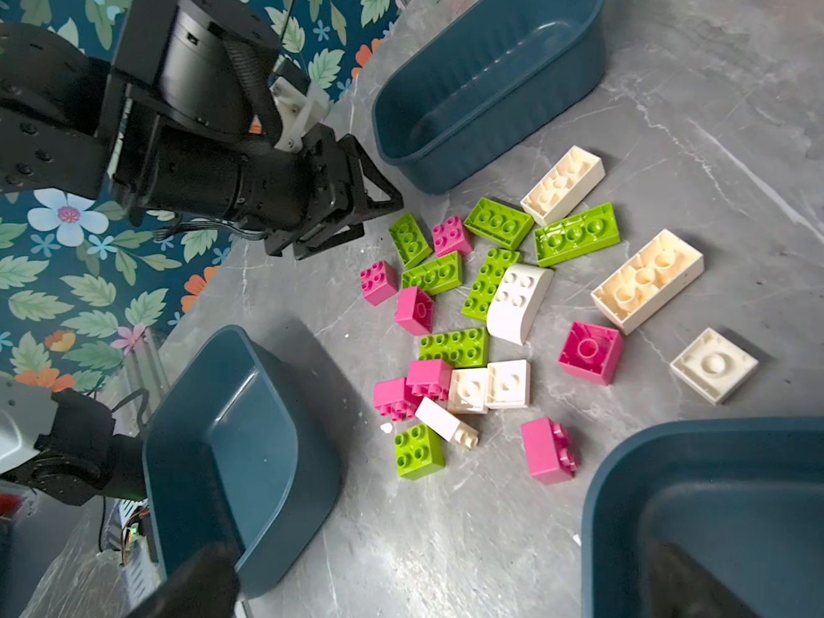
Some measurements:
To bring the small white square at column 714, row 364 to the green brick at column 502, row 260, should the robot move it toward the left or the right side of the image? Left
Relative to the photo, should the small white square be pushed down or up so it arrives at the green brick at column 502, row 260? Up
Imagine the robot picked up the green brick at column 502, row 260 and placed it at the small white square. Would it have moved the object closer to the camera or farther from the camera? Closer
